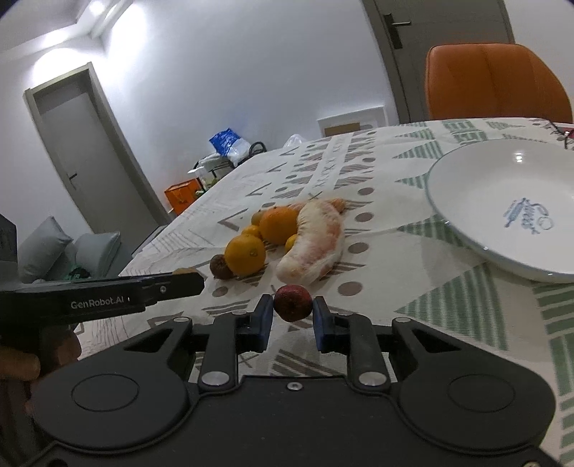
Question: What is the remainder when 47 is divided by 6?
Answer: The remainder is 5

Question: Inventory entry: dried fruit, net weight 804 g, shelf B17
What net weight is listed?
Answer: 804 g

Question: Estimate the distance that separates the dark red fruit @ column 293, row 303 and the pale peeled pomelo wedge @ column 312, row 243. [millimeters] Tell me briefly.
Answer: Looks like 93 millimeters.

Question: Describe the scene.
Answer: A black gripper reaches over a table covered with a patterned cloth, with a small dark red round item between its fingertips. Several fruit-like items in orange and yellow tones and a pale curved wedge lie beyond it, and a white bowl sits to the right. An orange-brown chair back and grey doors are in the background.

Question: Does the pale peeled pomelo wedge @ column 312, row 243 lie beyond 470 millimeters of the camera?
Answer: no

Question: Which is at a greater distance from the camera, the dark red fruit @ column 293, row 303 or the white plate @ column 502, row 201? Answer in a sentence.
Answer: The white plate sits farther back.

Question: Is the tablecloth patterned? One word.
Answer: Yes

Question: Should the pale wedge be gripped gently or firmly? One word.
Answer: Gently

